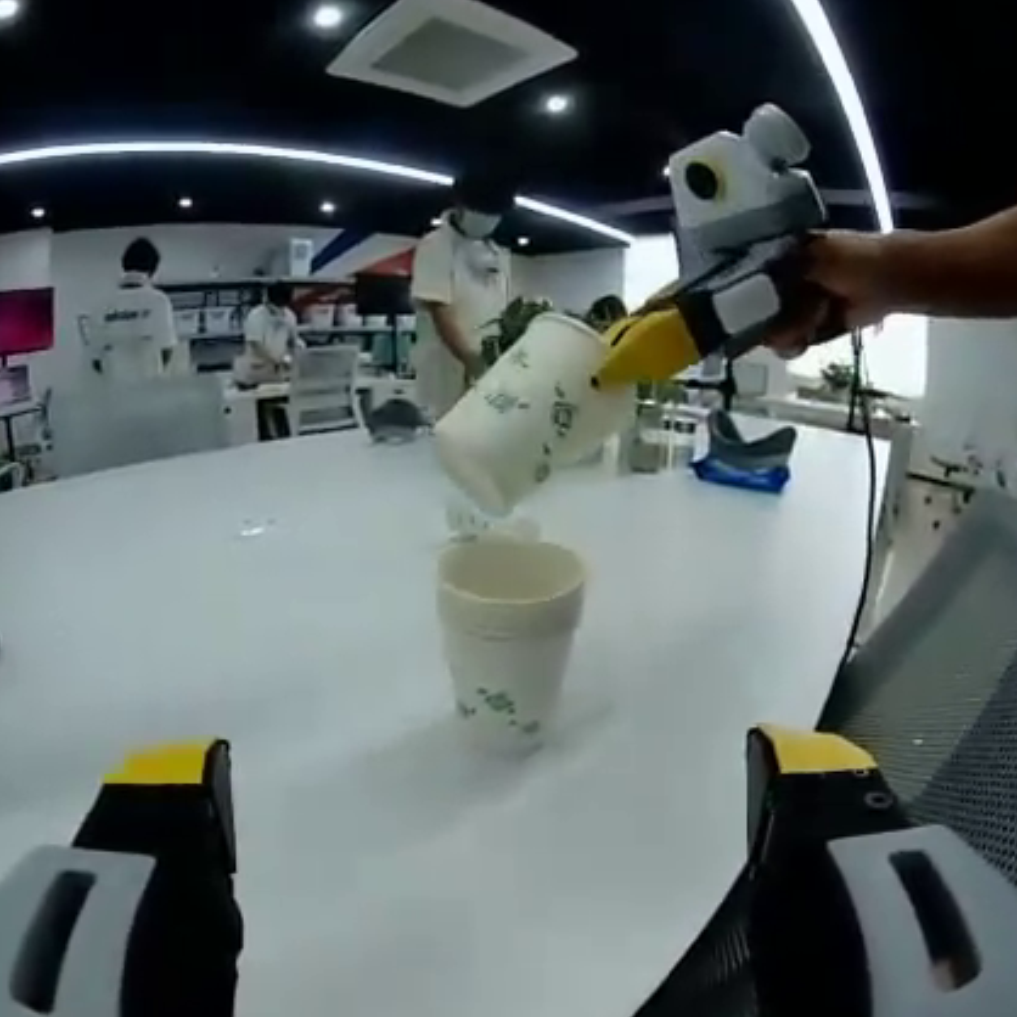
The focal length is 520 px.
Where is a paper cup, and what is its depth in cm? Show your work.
Location: (536, 414)
Edges: (462, 489), (605, 346)
Size in the image = sqrt((605 - 462)**2 + (489 - 346)**2) = 202 px
Real size ~ 9.2 cm
Distance from the camera = focal length * real size / size in the image = 520 * 9.2 / 202 = 23.7 cm
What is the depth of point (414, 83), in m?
2.10
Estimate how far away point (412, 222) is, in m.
5.26
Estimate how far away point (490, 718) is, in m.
0.25
